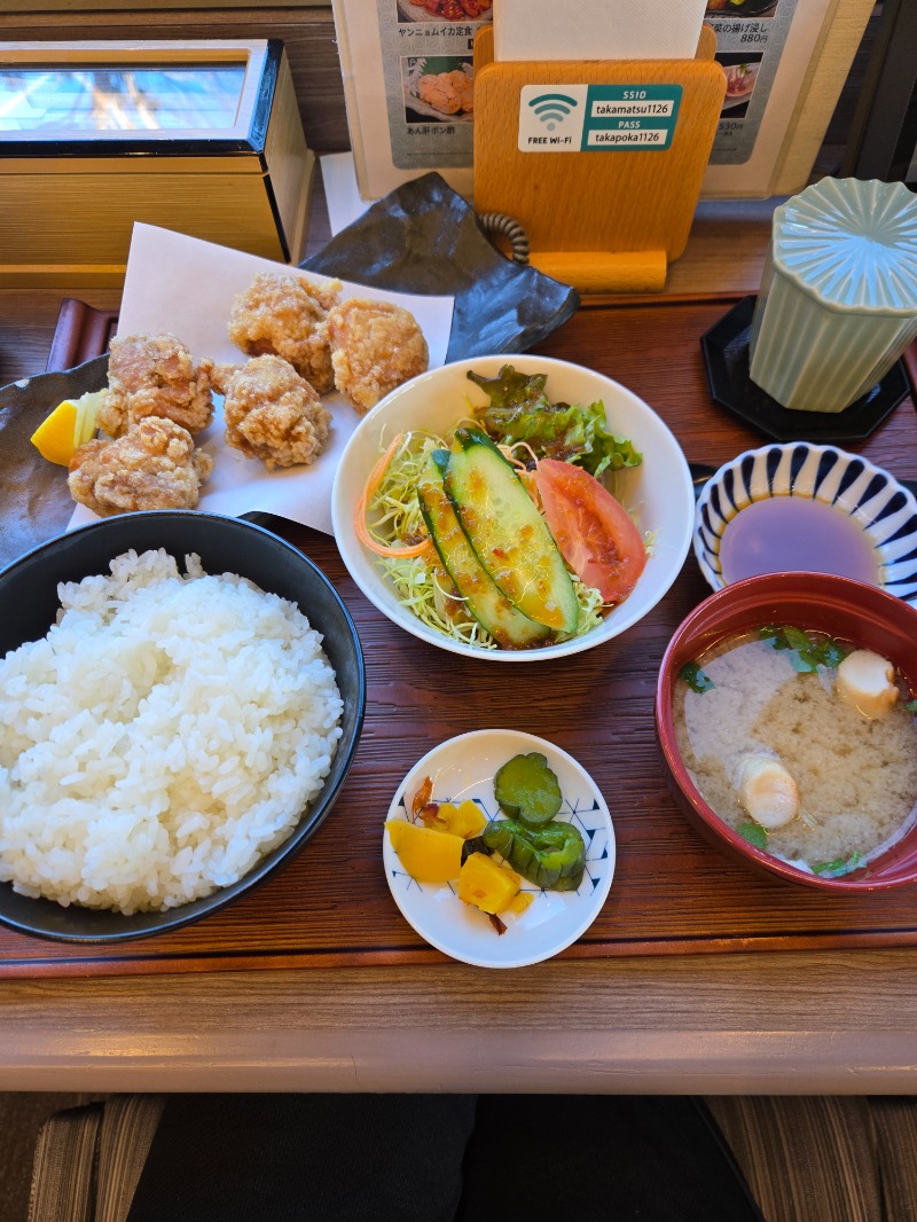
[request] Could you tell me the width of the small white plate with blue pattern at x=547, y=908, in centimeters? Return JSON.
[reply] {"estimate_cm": 9.0}
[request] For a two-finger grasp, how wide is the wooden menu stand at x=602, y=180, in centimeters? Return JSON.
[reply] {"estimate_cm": 11.8}
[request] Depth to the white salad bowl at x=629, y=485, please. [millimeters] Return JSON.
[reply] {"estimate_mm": 490}
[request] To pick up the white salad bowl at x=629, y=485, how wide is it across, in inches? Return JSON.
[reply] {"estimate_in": 6.1}
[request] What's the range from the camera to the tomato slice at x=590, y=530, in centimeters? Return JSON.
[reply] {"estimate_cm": 47.2}
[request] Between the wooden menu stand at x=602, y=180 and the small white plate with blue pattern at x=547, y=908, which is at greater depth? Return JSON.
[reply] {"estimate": "wooden menu stand"}
